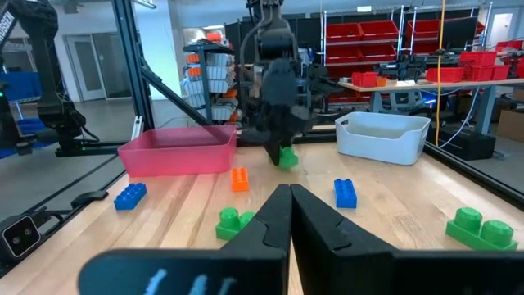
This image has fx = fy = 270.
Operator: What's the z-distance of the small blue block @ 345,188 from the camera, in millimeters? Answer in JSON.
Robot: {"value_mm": 450}
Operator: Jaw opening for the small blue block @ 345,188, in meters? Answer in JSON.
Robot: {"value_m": 0.033}
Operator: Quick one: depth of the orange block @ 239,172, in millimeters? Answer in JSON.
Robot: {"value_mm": 535}
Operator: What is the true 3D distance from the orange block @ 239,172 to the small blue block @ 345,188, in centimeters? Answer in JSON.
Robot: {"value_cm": 20.6}
